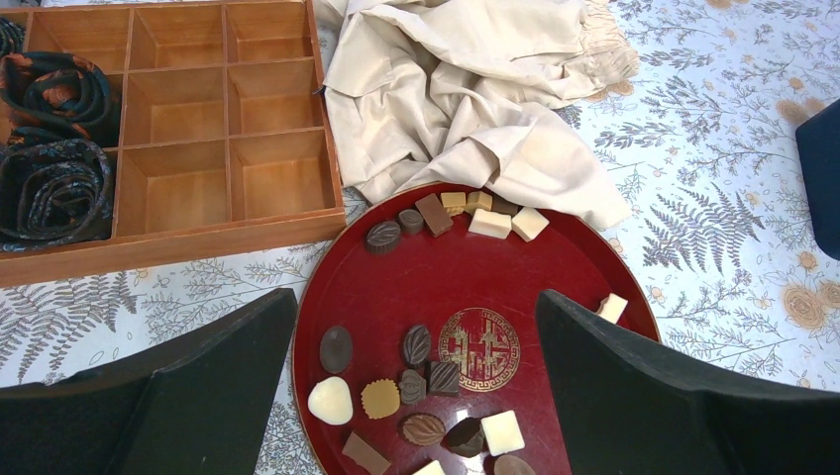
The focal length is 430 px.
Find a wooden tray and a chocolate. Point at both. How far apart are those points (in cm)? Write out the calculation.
Wooden tray: at (229, 185), depth: about 35.2 cm
Chocolate: at (337, 341), depth: about 32.9 cm
Difference in the image plane: about 15.6 cm
Depth difference = 35.2 - 32.9 = 2.3 cm
Straight-line distance = sqrt(difference in the image plane^2 + depth difference^2) = sqrt(15.6^2 + 2.3^2) = 15.8 cm
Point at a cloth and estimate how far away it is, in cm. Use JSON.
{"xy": [59, 96], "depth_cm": 33.3}
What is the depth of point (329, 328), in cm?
34.6
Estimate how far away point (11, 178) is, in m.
0.32
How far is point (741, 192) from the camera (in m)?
0.46
